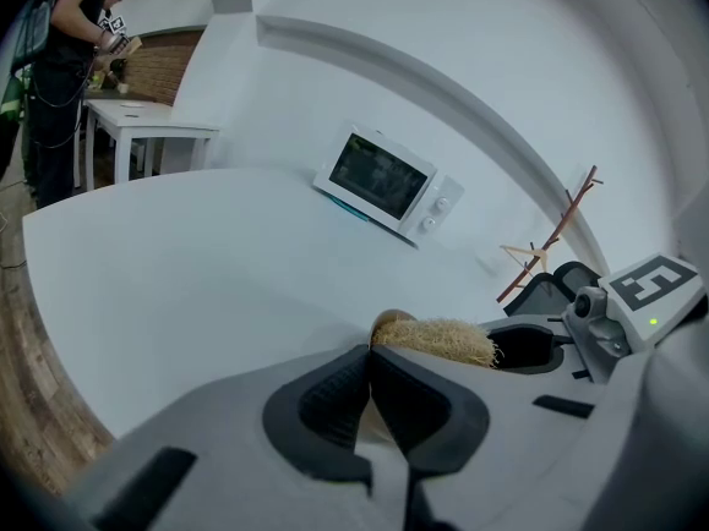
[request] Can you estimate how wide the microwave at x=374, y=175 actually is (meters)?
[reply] 0.236 m
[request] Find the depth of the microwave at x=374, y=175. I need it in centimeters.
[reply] 53.3 cm
